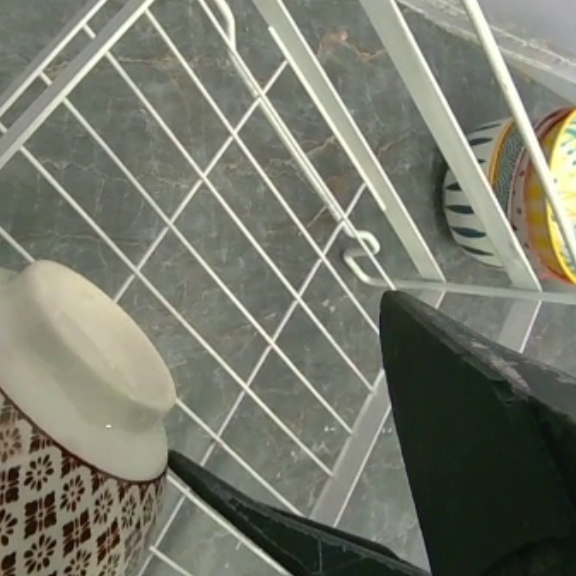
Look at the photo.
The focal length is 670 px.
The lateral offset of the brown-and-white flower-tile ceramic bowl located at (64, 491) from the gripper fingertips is 1 inch to the left.
